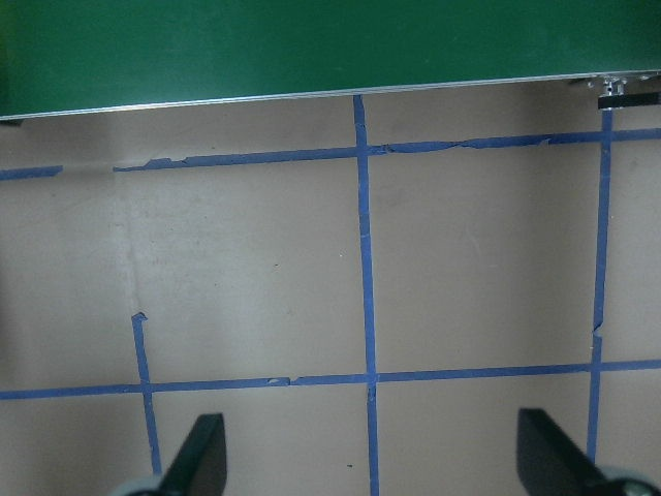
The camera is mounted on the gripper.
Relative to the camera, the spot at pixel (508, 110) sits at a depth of 46 centimetres.
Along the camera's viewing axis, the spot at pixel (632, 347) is 50 centimetres out.
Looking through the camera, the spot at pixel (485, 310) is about 50 centimetres away.
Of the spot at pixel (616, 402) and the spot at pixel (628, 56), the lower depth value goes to the spot at pixel (628, 56).
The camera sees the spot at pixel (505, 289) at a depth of 49 centimetres.
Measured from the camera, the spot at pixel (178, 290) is 50 centimetres away.
